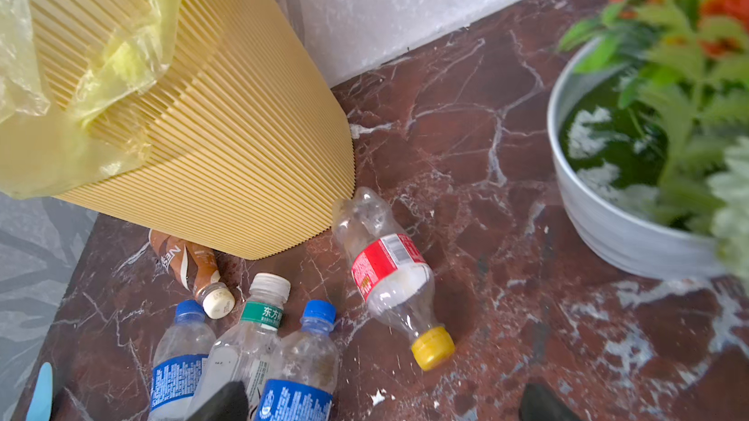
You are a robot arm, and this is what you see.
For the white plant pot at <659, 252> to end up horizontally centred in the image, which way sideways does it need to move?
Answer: left
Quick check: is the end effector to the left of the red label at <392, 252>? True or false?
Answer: true
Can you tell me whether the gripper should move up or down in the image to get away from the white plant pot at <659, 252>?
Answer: down
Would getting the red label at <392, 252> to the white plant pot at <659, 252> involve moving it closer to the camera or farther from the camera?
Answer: closer
